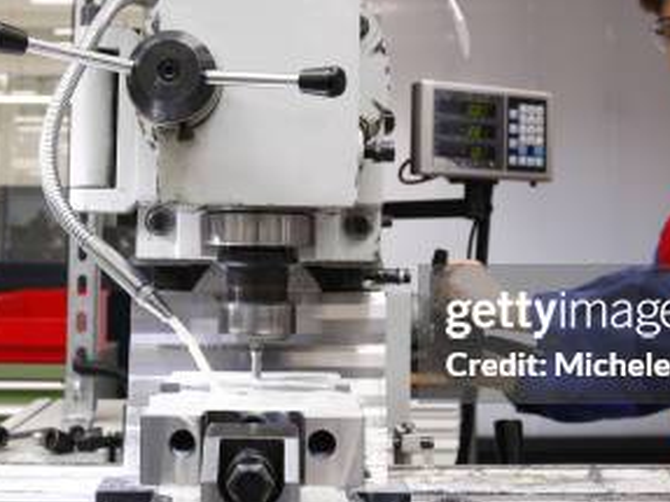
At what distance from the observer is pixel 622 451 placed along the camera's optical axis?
3.39 meters

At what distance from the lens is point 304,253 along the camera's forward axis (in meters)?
0.79

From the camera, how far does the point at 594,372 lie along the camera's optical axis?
1.29m

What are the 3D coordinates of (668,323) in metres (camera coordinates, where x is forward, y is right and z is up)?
(1.23, 0.44, -0.09)

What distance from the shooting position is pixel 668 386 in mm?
1276

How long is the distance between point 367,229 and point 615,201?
2.78m

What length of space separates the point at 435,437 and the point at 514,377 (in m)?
0.23

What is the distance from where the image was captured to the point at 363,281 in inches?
37.4

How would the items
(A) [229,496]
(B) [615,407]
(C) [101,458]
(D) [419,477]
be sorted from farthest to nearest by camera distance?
(B) [615,407] > (C) [101,458] > (D) [419,477] > (A) [229,496]

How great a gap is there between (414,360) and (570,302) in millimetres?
234

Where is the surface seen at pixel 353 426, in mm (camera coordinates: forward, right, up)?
(620, 12, -117)

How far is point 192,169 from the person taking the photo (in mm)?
671

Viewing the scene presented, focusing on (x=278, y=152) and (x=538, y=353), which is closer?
(x=278, y=152)

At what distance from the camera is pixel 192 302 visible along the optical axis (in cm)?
94

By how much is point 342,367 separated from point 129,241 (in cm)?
30

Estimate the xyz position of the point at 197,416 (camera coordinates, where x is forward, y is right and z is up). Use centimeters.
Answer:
(61, -9, -11)

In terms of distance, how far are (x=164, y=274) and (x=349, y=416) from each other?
13.7 inches

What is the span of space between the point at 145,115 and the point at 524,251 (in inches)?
111

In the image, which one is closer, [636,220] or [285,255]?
[285,255]

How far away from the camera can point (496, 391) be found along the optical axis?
1.35 m

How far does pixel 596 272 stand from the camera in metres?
1.42

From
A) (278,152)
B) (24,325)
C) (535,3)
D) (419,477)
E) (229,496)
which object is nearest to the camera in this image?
(229,496)
